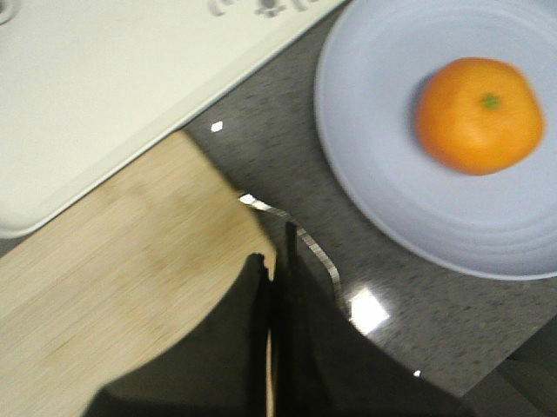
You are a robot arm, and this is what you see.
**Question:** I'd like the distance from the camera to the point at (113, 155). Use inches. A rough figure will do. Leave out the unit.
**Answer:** 12

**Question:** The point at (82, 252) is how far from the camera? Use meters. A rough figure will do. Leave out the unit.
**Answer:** 0.28

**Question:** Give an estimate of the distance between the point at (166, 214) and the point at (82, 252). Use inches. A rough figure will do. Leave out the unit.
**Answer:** 2

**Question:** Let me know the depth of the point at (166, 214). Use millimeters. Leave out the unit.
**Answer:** 286

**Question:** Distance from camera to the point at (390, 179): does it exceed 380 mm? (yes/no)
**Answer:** No.

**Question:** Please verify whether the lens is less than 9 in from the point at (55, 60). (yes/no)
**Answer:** No.

